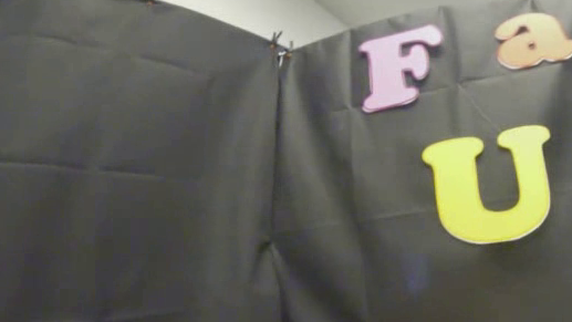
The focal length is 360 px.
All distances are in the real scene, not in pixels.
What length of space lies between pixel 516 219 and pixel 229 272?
2.745ft

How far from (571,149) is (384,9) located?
325.1cm

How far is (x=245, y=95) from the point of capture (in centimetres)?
140.2

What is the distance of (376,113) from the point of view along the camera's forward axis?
1121 mm

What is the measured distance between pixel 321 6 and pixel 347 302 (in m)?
3.517

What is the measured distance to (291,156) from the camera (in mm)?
1264

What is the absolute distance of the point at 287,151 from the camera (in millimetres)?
1291

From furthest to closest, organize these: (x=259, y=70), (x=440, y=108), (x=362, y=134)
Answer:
(x=259, y=70) → (x=362, y=134) → (x=440, y=108)

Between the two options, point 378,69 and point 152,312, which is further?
point 378,69

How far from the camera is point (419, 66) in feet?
3.598

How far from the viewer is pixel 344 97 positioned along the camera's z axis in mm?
1251

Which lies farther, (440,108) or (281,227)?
(281,227)

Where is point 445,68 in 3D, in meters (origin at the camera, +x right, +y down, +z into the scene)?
(0.475, -0.360, 1.029)

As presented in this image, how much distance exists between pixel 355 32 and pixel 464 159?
85.5 cm

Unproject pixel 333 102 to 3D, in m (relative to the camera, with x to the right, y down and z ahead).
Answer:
(0.160, -0.242, 1.276)

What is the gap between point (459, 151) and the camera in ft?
2.819

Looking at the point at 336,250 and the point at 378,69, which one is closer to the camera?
the point at 336,250

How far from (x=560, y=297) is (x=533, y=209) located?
0.253 metres

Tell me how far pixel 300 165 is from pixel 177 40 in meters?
0.768

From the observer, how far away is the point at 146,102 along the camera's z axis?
1.116m

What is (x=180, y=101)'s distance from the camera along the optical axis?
3.959 ft

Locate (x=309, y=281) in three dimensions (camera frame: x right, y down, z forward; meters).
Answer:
(0.057, 0.411, 1.025)

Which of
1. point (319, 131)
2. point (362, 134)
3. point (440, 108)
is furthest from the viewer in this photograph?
point (319, 131)
